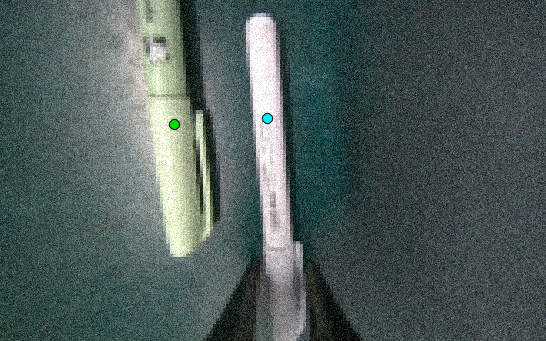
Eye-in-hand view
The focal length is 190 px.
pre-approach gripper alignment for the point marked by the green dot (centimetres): 3.6 left, then 7.0 up
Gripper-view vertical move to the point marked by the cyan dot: up
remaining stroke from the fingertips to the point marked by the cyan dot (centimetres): 0.6
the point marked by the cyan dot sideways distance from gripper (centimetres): 0.4 left
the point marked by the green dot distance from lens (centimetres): 6.5
